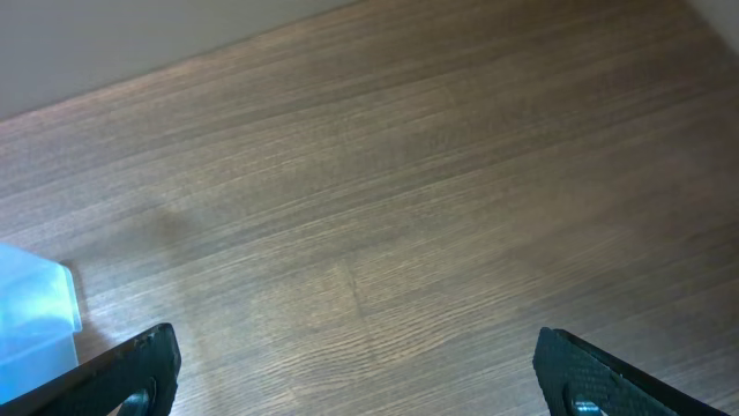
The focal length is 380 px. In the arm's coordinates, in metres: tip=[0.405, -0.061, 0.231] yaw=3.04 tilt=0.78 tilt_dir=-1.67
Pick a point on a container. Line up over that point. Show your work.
Container: at (39, 311)
Spot straight below the gripper: (367, 343)
Offset right in the picture ≈ -0.272 m
Offset up in the picture ≈ 0.024 m
Picture right, in the arm's axes = (cos(yaw), sin(yaw)) = (cos(3.04), sin(3.04)) = (-0.995, 0.101)
Picture up, in the arm's axes = (-sin(yaw), cos(yaw)) = (-0.101, -0.995)
Move = offset right * picture right + offset up * picture up = -0.272 * (-0.995, 0.101) + 0.024 * (-0.101, -0.995) = (0.268, -0.051) m
Goal = tip + move = (0.405, -0.061) + (0.268, -0.051) = (0.673, -0.112) m
Length of the move = sqrt(0.268^2 + (-0.051)^2) = 0.273 m
Lined up before moving (within 0.02 m)? 0.273 >= 0.02, so no
